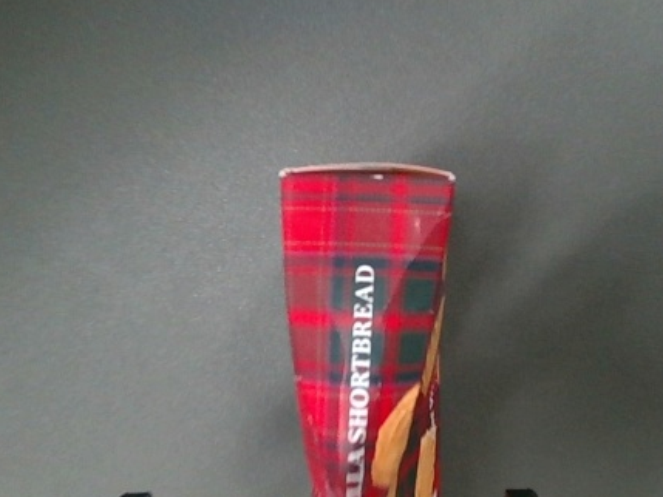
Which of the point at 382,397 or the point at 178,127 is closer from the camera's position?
the point at 382,397

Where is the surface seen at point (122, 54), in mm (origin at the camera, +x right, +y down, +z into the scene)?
(-82, -76, 249)

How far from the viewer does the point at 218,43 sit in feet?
0.805

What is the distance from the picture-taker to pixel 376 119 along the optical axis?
0.787ft

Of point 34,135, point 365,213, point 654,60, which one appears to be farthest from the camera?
point 34,135

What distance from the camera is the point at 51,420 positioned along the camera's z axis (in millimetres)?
257

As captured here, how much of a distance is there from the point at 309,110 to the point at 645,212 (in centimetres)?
13.8

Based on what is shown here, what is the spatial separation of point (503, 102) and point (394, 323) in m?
0.136

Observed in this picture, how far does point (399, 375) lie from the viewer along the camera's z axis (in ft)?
0.446

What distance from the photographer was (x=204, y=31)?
246 mm

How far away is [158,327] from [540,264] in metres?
0.158

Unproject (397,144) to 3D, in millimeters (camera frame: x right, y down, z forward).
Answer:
(26, -41, 239)

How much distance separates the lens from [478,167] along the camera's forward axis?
0.236 m

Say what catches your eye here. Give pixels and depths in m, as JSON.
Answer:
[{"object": "box", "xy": [365, 374], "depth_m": 0.133}]

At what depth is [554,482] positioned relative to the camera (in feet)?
0.776

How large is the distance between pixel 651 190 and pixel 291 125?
0.472 feet

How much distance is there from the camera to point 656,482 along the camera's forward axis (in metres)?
0.232
